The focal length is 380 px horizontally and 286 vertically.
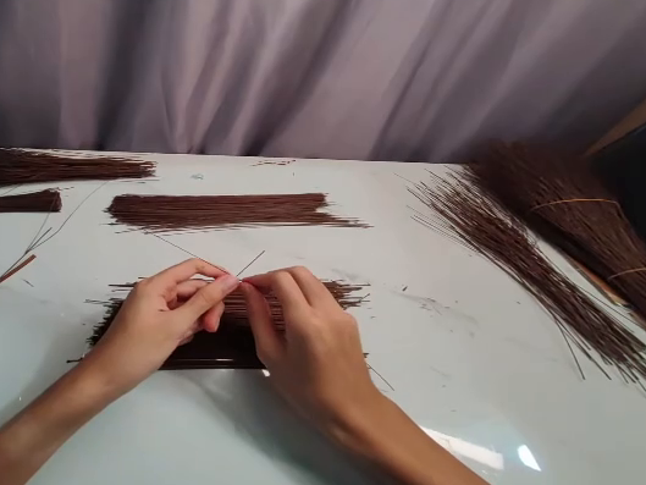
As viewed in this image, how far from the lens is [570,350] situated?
460 mm

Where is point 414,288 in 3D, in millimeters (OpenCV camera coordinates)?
(93, 61, 478)

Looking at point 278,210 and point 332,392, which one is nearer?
point 332,392

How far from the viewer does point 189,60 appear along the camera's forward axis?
429 millimetres

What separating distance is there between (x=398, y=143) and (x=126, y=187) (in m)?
0.485

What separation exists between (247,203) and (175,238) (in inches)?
4.96

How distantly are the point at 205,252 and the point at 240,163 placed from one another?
267 millimetres

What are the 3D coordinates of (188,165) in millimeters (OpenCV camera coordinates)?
(-213, -160, 572)

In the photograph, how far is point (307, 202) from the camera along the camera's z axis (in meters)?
0.547

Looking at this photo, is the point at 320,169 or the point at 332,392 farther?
the point at 320,169

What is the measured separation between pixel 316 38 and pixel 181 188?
335 mm

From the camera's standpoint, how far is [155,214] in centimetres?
46.2

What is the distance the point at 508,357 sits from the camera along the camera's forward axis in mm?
440

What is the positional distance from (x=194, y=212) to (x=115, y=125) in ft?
0.813

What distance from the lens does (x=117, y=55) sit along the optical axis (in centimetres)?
41.1

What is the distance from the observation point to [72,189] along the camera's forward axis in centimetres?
46.8

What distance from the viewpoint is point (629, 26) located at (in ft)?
1.665

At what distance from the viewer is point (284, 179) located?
0.595 m

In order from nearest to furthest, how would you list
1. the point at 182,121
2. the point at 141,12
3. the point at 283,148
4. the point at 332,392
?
the point at 332,392, the point at 141,12, the point at 182,121, the point at 283,148

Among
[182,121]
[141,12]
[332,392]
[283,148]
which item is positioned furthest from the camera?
[283,148]

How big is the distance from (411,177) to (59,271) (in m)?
0.536

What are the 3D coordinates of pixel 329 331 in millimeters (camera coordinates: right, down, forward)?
(1, 78, 293)

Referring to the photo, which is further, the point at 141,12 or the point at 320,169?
the point at 320,169
